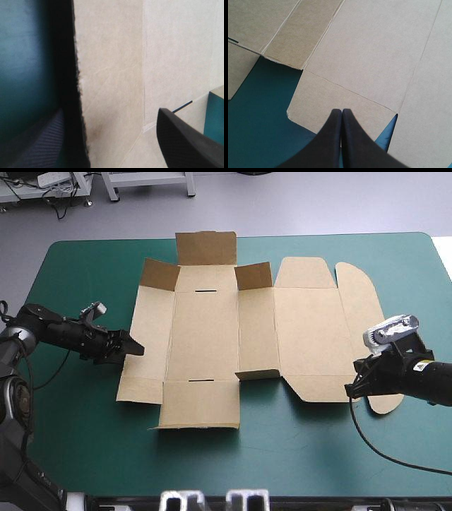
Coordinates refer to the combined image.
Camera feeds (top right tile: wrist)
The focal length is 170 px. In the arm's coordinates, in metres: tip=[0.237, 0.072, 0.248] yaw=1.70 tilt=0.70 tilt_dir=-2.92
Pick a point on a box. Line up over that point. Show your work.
Box: at (378, 42)
Where the gripper would land: (346, 129)
Gap right in the image ≈ 0.061 m
Gap up in the image ≈ 0.161 m
Image right, in the arm's axes = (cos(yaw), sin(yaw)) = (cos(1.70), sin(1.70)) = (-0.129, 0.992)
Image up, in the arm's axes = (-sin(yaw), cos(yaw)) = (-0.992, -0.129)
Move = gap right × image right + gap up × image up = 0.061 × (-0.129, 0.992) + 0.161 × (-0.992, -0.129) = (-0.168, 0.040) m
New position = tip + move = (0.237, 0.072) + (-0.168, 0.040) = (0.069, 0.112) m
Length of the move = √((-0.168)² + 0.040²) = 0.173 m
Lined up before moving (within 0.02 m)? 0.173 ≥ 0.02, so no
